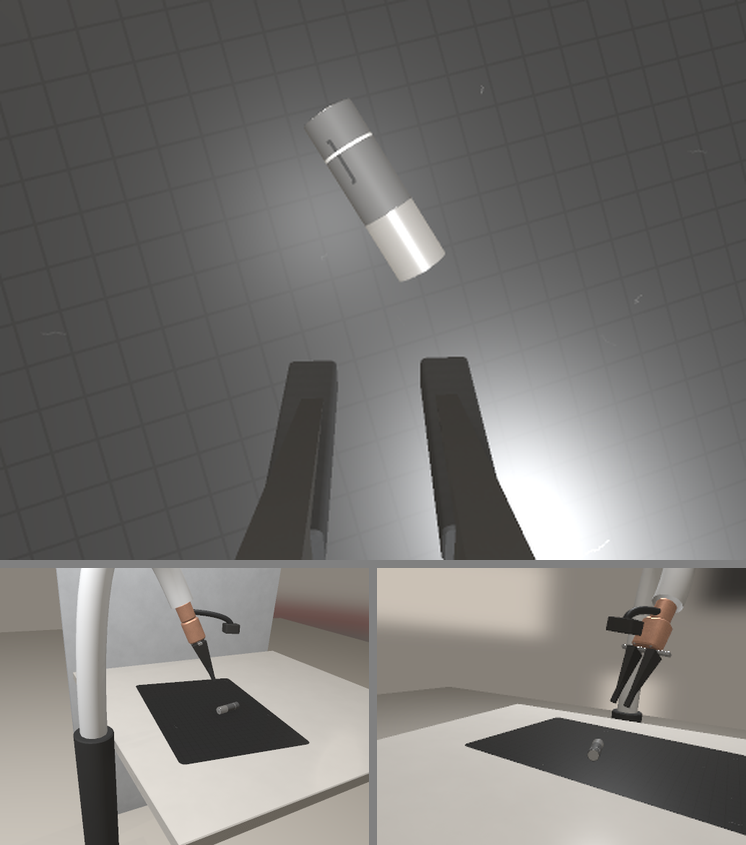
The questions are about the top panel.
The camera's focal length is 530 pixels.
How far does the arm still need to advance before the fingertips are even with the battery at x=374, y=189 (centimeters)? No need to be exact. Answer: 8
